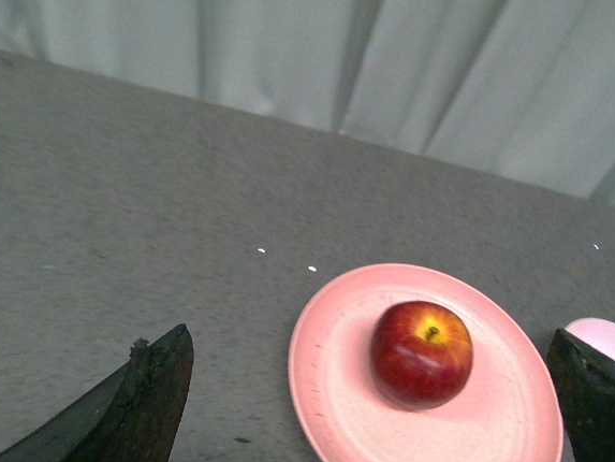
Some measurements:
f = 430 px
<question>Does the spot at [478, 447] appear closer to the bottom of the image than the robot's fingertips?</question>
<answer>Yes.</answer>
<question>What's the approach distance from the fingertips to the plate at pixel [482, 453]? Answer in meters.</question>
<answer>I'd say 0.135 m.</answer>
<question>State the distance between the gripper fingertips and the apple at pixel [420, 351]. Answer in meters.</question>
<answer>0.208 m in a straight line.</answer>
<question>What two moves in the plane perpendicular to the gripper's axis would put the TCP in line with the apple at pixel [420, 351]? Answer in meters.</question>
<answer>Go 0.054 m right and 0.135 m down.</answer>
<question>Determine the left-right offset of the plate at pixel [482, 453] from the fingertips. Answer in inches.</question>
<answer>About 4.4 in right, I think.</answer>
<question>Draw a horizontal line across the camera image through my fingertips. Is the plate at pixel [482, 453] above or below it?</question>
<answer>In the camera image, the plate at pixel [482, 453] is below the fingertips.</answer>
